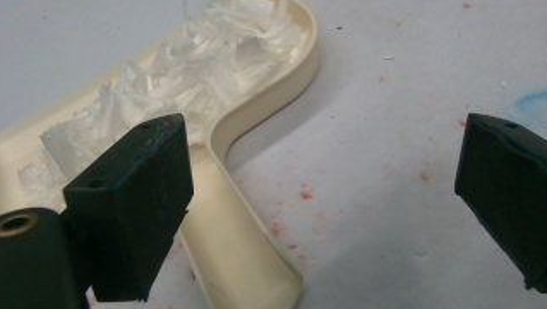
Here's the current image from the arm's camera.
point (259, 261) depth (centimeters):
13.8
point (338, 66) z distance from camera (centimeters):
18.0
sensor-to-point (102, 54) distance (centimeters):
24.4
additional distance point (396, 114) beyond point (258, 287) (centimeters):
2.2
